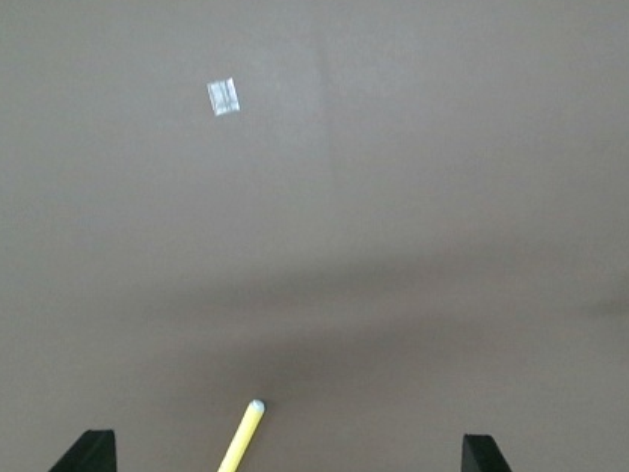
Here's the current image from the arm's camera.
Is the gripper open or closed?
The gripper is open.

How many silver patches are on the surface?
There is one silver patch on the surface.

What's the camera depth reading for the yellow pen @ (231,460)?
58.2 cm

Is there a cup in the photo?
No, there is no cup in the photo.

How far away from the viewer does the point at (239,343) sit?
57.5 cm

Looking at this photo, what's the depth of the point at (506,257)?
56.4 cm

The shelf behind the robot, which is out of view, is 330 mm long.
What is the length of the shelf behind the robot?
330 mm

